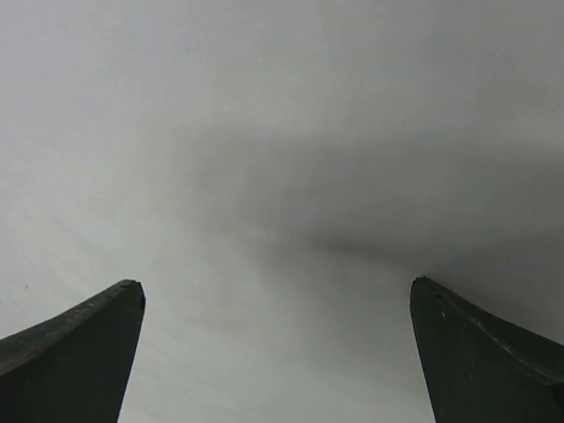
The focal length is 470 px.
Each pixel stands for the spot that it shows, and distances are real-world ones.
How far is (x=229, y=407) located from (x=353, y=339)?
0.093 metres

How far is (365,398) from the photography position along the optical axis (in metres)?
0.180

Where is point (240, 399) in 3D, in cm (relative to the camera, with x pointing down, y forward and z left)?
(9.0, 22.3, 2.0)

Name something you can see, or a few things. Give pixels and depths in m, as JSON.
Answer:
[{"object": "T-shirt", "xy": [266, 117], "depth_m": 0.155}]

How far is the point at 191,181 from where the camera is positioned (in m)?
0.185

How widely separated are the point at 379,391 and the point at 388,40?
124 millimetres

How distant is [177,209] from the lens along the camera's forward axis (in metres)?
0.195

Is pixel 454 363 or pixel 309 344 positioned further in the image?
pixel 309 344

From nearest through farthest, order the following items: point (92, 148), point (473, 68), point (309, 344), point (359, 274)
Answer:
point (473, 68), point (359, 274), point (309, 344), point (92, 148)

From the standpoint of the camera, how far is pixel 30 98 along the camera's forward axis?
0.219m

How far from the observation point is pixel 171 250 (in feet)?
0.679

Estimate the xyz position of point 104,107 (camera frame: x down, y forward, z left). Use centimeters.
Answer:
(-4.2, 19.5, 7.2)

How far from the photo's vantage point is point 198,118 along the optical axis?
0.560 feet

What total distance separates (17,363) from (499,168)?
0.118 m

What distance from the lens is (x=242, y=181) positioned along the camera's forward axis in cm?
17.1

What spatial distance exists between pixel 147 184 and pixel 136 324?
71 mm

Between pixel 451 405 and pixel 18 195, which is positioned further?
pixel 18 195

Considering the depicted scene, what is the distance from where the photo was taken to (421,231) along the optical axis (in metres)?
0.141
